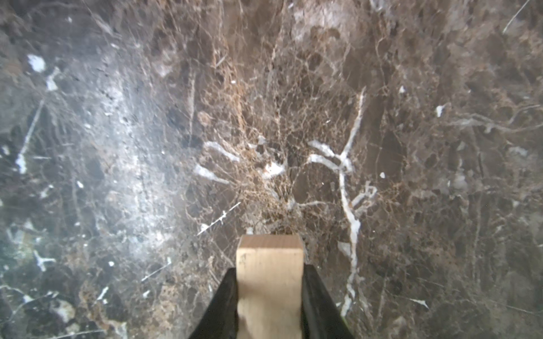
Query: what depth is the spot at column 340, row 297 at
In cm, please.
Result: Its depth is about 14.2 cm.
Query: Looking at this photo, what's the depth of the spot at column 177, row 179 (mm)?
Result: Roughly 123 mm from the viewpoint.
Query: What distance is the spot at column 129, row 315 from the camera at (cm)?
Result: The spot at column 129, row 315 sits about 13.0 cm away.
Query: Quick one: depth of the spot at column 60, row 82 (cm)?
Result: That's 11.1 cm.
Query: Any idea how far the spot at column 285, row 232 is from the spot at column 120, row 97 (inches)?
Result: Roughly 5.2 in in a straight line.
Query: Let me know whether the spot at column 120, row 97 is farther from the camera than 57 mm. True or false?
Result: true
